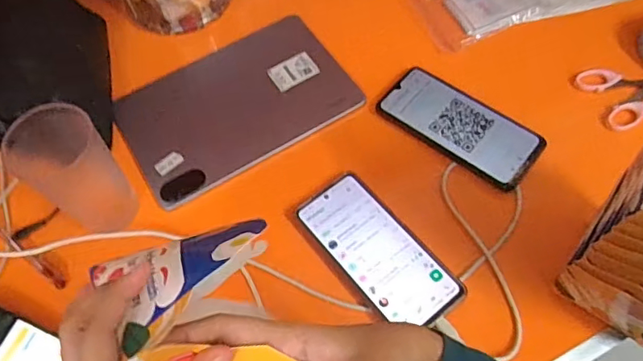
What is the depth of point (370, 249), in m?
0.501
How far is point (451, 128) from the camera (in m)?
0.564
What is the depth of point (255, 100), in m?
0.596
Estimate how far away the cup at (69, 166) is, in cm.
49.5
